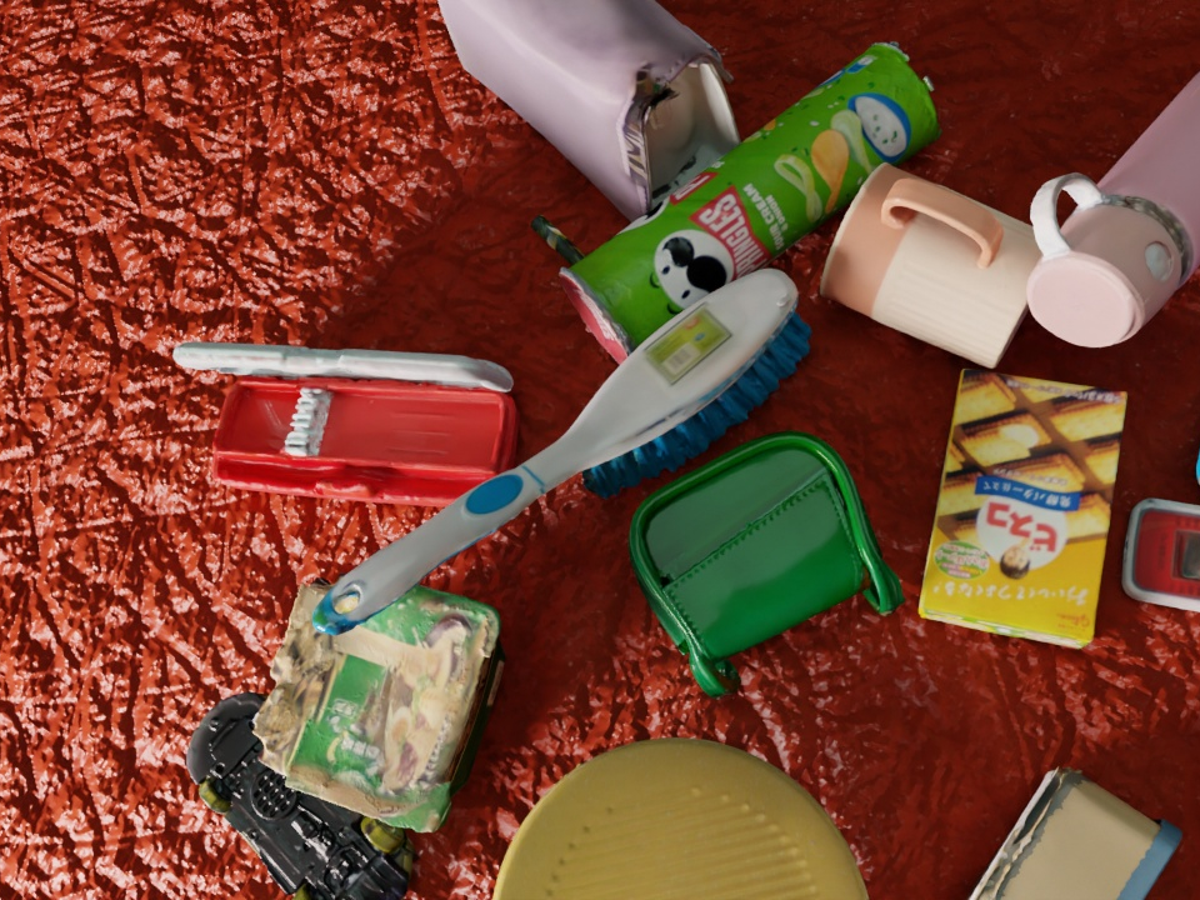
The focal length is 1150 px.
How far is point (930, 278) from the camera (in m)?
0.588
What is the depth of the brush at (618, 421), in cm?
61.9
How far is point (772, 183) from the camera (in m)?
0.640
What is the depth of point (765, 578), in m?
0.600
